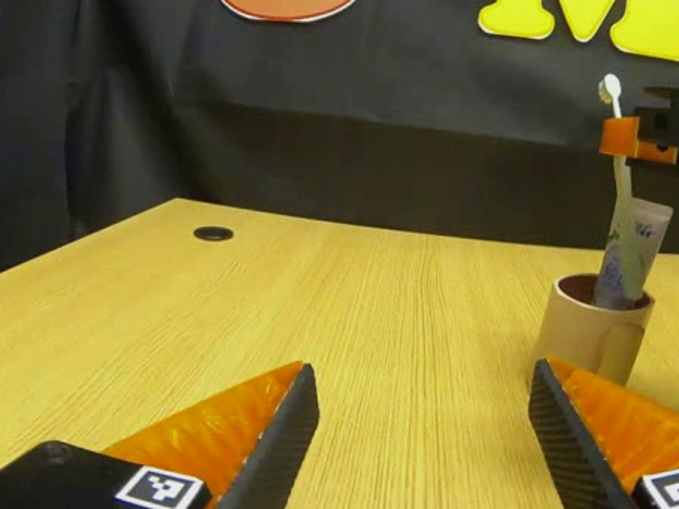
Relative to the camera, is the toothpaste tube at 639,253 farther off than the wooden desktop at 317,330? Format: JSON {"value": false}
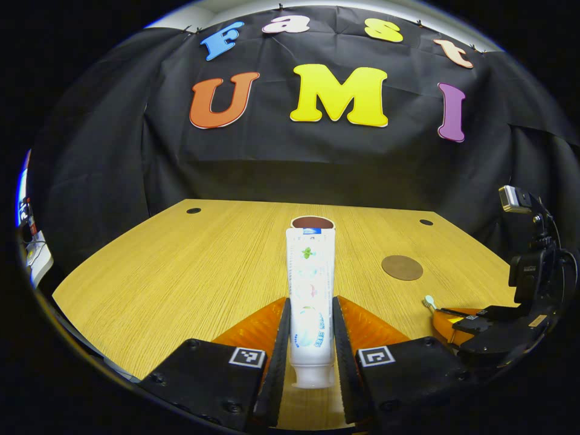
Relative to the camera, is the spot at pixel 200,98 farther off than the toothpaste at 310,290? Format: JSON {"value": true}
